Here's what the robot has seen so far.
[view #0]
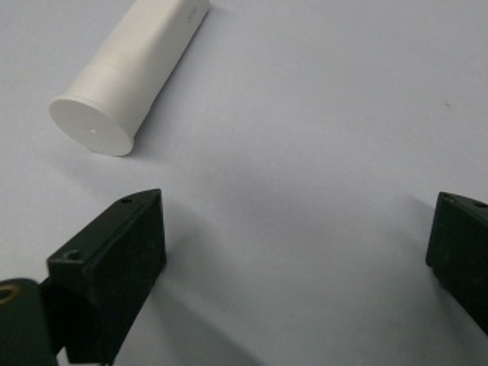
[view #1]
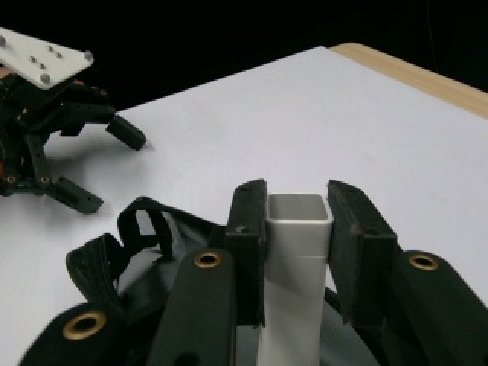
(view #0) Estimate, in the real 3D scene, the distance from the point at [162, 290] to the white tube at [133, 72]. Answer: approx. 2.8 inches
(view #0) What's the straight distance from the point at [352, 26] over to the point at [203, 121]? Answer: approx. 3.3 inches
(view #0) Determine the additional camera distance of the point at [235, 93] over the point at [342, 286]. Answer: approx. 1.5 inches
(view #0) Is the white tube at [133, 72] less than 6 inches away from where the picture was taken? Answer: yes
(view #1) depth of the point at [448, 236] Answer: approx. 9.6 inches
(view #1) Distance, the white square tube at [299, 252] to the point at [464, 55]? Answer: approx. 65.3 inches
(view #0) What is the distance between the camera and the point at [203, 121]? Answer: approx. 5.0 inches
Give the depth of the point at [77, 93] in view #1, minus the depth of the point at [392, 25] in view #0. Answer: 7.1 inches
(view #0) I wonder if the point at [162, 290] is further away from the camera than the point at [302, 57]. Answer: no
